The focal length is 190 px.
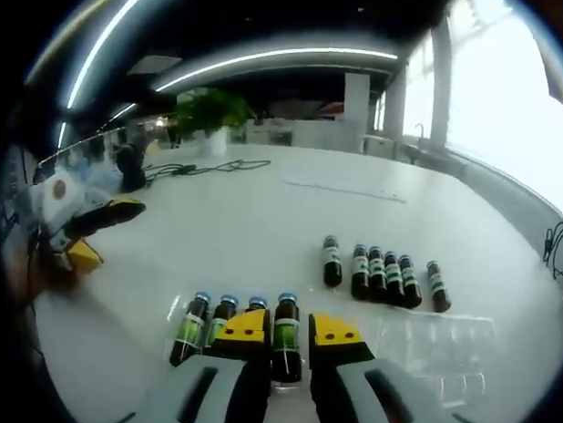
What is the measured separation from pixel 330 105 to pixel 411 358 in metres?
5.314

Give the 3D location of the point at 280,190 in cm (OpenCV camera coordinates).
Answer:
(-0.3, -4.4, 41.1)

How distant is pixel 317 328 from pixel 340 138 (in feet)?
4.022

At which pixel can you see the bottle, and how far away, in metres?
(286,337), 0.084 metres

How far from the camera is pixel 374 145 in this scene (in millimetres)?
2358

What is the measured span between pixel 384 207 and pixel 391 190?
4.97 inches

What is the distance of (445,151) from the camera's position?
4.534ft

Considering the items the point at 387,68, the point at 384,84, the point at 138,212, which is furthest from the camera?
the point at 384,84

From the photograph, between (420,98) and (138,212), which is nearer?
(138,212)

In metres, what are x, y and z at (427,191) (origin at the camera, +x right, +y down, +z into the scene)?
(0.427, -0.063, 0.446)

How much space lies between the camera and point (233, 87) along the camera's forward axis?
15.629 ft

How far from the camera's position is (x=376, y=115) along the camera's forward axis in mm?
4262

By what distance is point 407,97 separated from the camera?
2.646 meters

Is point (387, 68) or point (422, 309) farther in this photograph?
point (387, 68)

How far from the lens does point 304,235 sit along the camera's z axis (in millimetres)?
259

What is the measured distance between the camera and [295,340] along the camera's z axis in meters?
0.083

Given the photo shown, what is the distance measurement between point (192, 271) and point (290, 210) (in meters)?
0.191

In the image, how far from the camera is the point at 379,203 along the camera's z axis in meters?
0.357
